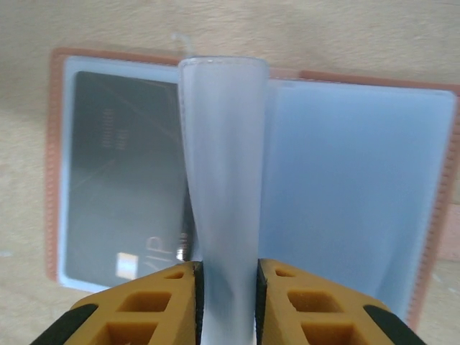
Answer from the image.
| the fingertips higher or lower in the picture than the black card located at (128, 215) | lower |
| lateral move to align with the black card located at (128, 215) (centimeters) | left: 4.1 |
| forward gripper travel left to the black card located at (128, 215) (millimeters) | 24 |
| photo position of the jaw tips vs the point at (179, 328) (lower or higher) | higher |
